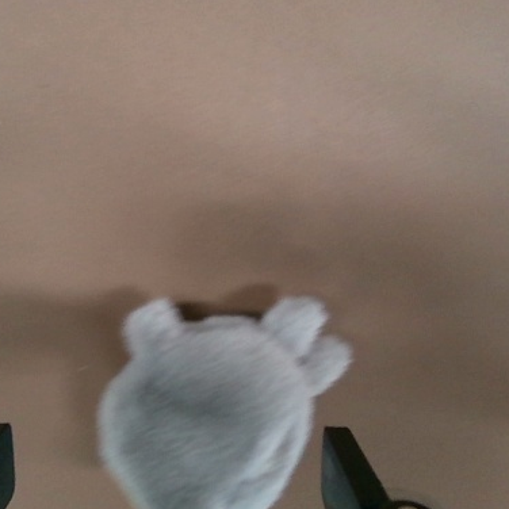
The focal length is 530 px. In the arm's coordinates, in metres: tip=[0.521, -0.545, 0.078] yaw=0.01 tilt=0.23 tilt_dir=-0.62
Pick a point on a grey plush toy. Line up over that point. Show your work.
Grey plush toy: pixel (206, 413)
Going straight down, the gripper lands at: (155, 402)
Offset right in the image: about 0.018 m
Offset up in the image: about -0.004 m
Image right, in the arm's axes = (cos(yaw), sin(yaw)) = (cos(0.01), sin(0.01)) = (1.000, 0.010)
Image up, in the arm's axes = (-sin(yaw), cos(yaw)) = (-0.010, 1.000)
Move = offset right * image right + offset up * image up = 0.018 * (1.000, 0.010) + (-0.004) * (-0.010, 1.000) = (0.018, -0.004) m
New position = tip + move = (0.521, -0.545) + (0.018, -0.004) = (0.539, -0.549) m
Distance to move = sqrt(0.018^2 + (-0.004)^2) = 0.018 m
Lined up before moving (within 0.02 m)? 0.018 < 0.02, so yes
